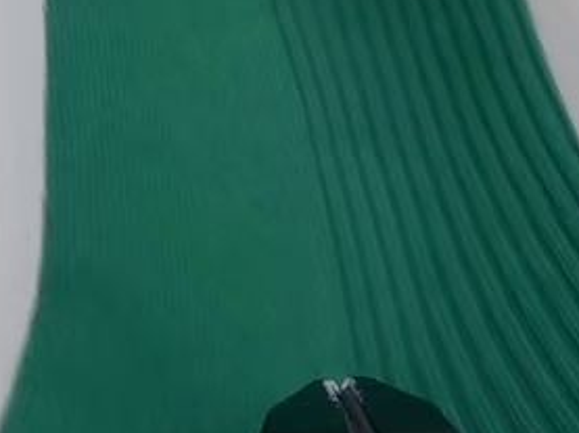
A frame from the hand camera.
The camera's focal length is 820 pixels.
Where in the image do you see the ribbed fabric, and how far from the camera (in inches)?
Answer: x=195, y=178, 5 inches
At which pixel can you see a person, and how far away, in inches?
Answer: There isn't a person in this view.
